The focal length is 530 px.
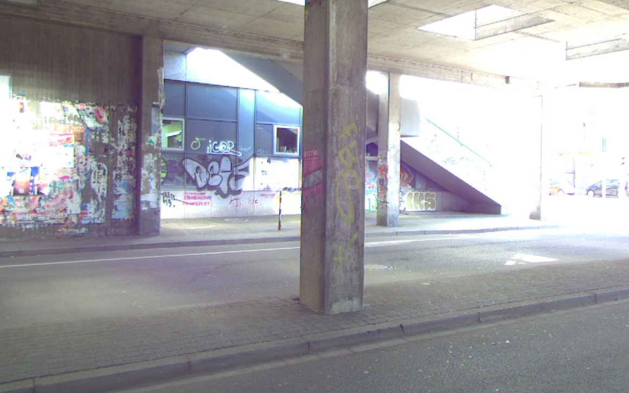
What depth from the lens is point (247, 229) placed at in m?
13.6

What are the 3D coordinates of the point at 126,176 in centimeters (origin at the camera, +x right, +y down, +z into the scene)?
(-430, -45, 1233)

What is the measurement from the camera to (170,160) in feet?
53.6

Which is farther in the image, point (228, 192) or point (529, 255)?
point (228, 192)

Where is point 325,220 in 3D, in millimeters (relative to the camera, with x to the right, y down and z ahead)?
(103, 221, 5235)

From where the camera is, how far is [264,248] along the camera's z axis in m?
10.8

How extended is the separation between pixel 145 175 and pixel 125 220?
1088 mm

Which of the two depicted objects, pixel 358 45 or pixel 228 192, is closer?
pixel 358 45

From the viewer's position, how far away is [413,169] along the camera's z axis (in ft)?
69.4

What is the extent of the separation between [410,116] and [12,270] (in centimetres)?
1223

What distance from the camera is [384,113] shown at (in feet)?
51.9

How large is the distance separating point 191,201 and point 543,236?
33.3 ft

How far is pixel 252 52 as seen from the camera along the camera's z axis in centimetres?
1394

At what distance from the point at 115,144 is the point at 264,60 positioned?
4.72 meters

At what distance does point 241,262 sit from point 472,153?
13.7m

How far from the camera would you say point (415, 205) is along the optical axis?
21.3 meters

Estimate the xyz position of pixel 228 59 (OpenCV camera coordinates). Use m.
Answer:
(-2.73, -4.23, 17.04)

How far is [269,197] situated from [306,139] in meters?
12.7

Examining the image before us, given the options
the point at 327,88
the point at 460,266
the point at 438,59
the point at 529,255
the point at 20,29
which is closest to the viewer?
the point at 327,88

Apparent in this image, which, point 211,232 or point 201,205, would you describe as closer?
point 211,232

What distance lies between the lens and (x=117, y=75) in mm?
12084

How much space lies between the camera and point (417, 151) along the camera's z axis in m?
19.1

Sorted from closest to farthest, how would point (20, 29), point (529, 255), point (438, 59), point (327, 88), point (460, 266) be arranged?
1. point (327, 88)
2. point (460, 266)
3. point (529, 255)
4. point (20, 29)
5. point (438, 59)
